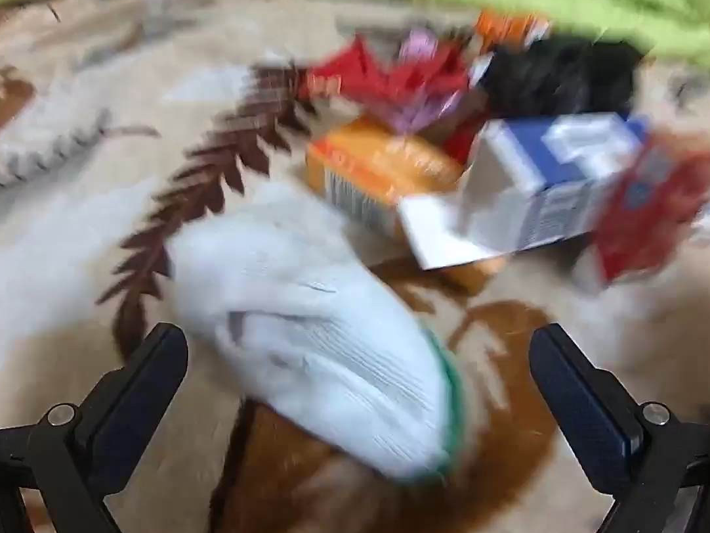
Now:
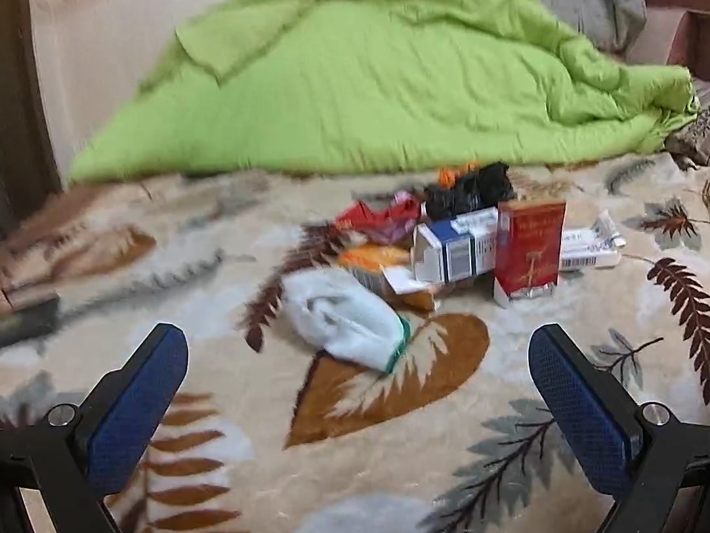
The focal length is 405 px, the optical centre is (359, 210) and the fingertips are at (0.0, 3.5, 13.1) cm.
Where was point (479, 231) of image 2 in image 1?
[601, 164]
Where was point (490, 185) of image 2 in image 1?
[611, 75]
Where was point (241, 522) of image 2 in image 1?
out of view
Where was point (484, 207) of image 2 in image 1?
[599, 110]
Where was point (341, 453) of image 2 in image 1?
out of view
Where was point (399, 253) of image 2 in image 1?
[424, 155]
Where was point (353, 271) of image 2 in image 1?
[333, 187]
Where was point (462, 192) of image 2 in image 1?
[558, 72]
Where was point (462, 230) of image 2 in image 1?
[566, 154]
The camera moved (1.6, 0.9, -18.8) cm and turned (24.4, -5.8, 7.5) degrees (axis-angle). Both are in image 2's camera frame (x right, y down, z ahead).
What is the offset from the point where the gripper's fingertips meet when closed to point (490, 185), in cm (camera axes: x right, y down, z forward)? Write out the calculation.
Same point in image 1: (611, 75)
Lens distortion: too large to triangulate
Depth by eye ~ 35.5 cm
Right of the camera ~ 11.9 cm
Down from the camera ~ -2.2 cm
Offset = (right, down, depth) - fingertips = (11.9, -2.2, 35.5) - (0.0, 3.5, 13.1) = (11.9, -5.7, 22.4) cm
Is that point where the fingertips would close? no
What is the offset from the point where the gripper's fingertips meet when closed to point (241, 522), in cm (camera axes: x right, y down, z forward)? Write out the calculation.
Same point in image 1: out of view, so can't triangulate
Depth by eye ~ 15.9 cm
Right of the camera ~ -6.2 cm
Down from the camera ~ 16.4 cm
Offset = (right, down, depth) - fingertips = (-6.2, 16.4, 15.9) - (0.0, 3.5, 13.1) = (-6.2, 12.9, 2.8) cm
Is that point where the fingertips would close? no
